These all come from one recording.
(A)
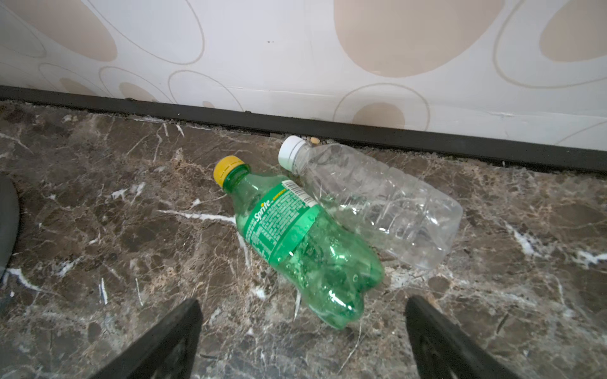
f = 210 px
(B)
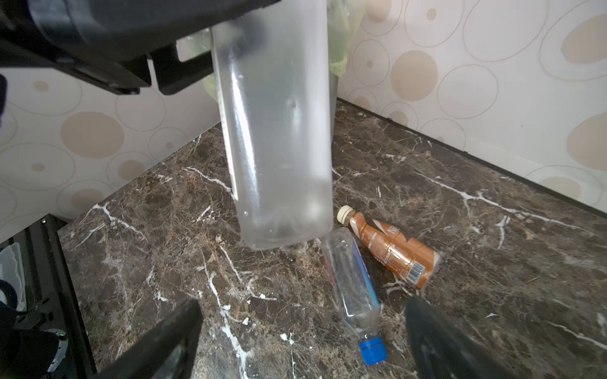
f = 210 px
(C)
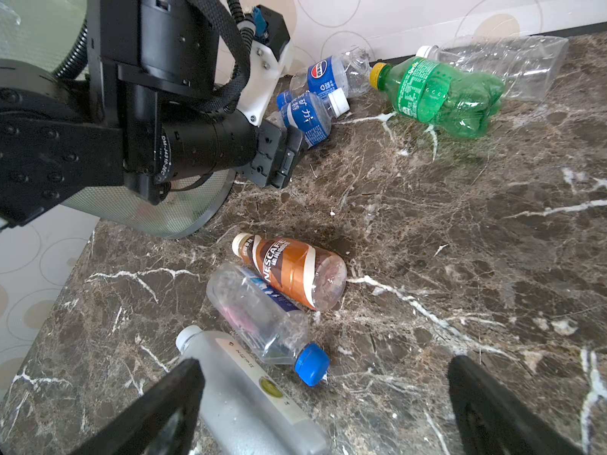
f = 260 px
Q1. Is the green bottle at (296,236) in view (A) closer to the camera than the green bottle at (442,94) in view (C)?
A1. yes

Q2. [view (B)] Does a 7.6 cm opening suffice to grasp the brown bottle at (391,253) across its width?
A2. yes

